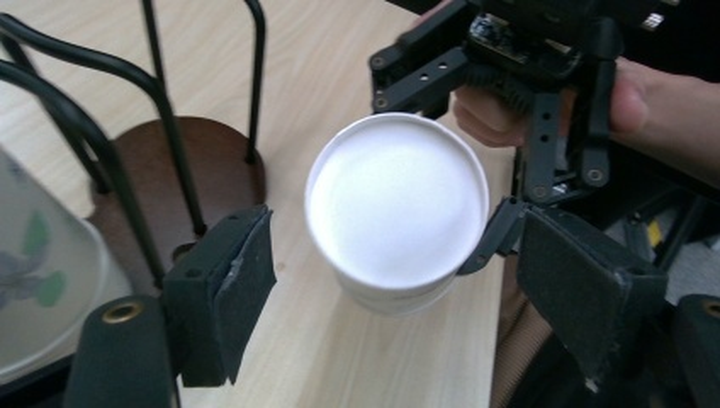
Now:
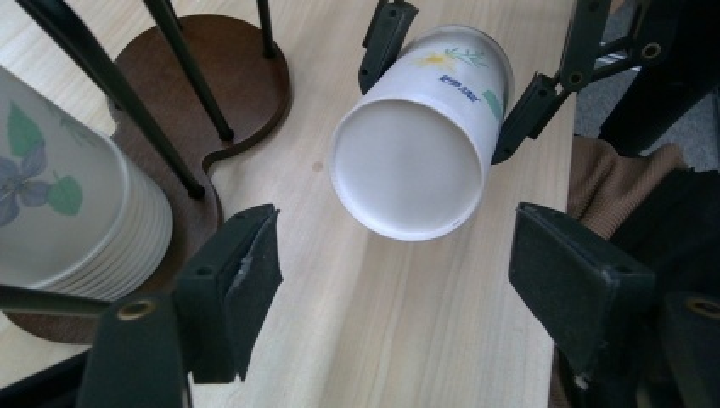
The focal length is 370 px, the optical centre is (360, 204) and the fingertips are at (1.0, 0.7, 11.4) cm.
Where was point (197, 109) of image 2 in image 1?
[176, 201]
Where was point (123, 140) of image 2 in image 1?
[97, 223]
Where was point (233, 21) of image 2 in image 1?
[221, 126]
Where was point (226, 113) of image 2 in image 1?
[203, 207]
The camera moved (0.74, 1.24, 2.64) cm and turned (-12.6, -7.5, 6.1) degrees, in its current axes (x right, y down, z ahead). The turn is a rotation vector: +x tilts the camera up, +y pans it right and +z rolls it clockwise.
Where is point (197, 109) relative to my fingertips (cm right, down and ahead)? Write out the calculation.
Same point in image 1: (176, 201)
Lens distortion: small
With the camera's turn undone = (176, 201) rotated by (12.6, 7.5, -6.1) degrees = (227, 137)
Disparity in x = 227 - 197 = 30 px
Pixels from centre = 227 - 360 = -133 px
Depth = (focal length × move right - pixels from centre × move ahead) / disparity = (370 × 0.74 - (-133) × 2.64) / 30 = (273.8 - (-351.12)) / 30 = 624.92 / 30 = 20.8 cm
Right of the camera = (x - centre x) × depth / focal length = (197 - 360) × 20.8 / 370 = -9.2 cm
Down from the camera = (y - centre y) × depth / focal length = (109 - 204) × 20.8 / 370 = -5.3 cm
From the fingertips = (right, down, depth) - fingertips = (-9.2, -5.3, 20.8) - (1.0, 0.7, 11.4) = (-10.2, -6.0, 9.4) cm
Would closing now pinch that exact spot? no
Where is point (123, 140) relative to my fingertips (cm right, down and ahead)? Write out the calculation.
Same point in image 1: (97, 223)
Lens distortion: small
With the camera's turn undone = (97, 223) rotated by (12.6, 7.5, -6.1) degrees = (162, 166)
Disparity in x = 162 - 123 = 39 px
Pixels from centre = 162 - 360 = -198 px
Depth = (focal length × move right - pixels from centre × move ahead) / disparity = (370 × 0.74 - (-198) × 2.64) / 39 = (273.8 - (-522.72)) / 39 = 796.52 / 39 = 20.4 cm
Right of the camera ≈ -13.2 cm
Down from the camera ≈ -3.6 cm
From the fingertips = (right, down, depth) - fingertips = (-13.2, -3.6, 20.4) - (1.0, 0.7, 11.4) = (-14.2, -4.3, 9.0) cm
Would closing now pinch that exact spot? no
